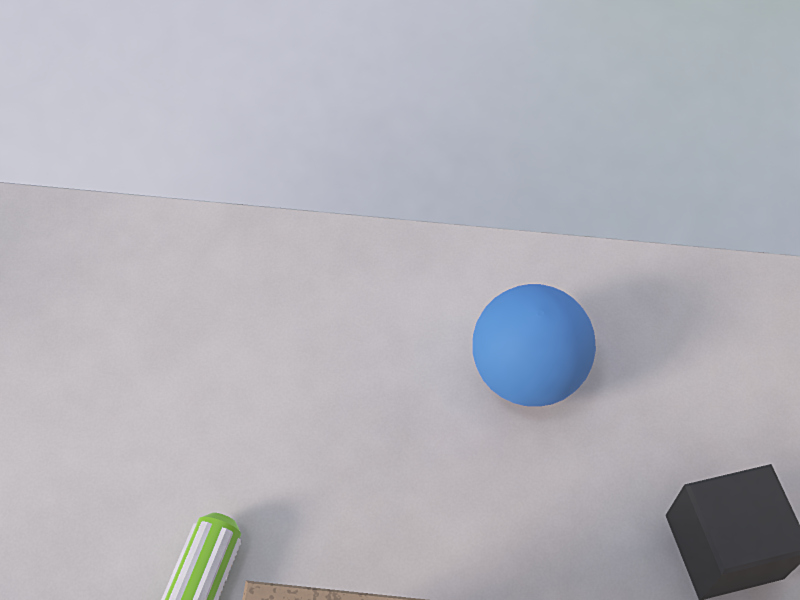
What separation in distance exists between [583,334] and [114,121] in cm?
113.7

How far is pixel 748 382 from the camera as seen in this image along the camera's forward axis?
37.9cm

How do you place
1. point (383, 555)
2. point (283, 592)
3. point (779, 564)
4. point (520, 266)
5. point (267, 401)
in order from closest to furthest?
point (283, 592) → point (779, 564) → point (383, 555) → point (267, 401) → point (520, 266)

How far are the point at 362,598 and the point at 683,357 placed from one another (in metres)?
0.18

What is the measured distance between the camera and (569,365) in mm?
344

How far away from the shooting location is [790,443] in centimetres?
36.6

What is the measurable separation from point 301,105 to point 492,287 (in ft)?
3.38

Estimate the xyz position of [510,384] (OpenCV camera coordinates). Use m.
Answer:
(0.037, 0.028, 0.348)

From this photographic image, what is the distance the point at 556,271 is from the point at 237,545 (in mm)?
161

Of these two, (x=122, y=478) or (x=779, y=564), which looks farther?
(x=122, y=478)

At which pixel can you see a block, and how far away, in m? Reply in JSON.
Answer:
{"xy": [735, 531], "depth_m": 0.318}

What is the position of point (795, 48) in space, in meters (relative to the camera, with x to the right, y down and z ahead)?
(0.551, -0.350, 1.444)

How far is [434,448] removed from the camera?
1.196 ft

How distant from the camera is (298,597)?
25.1 centimetres

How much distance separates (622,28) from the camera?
4.801 feet

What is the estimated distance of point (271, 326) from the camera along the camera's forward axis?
0.39 meters

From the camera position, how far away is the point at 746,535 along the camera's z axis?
0.32 meters

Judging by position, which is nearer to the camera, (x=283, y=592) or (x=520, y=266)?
(x=283, y=592)
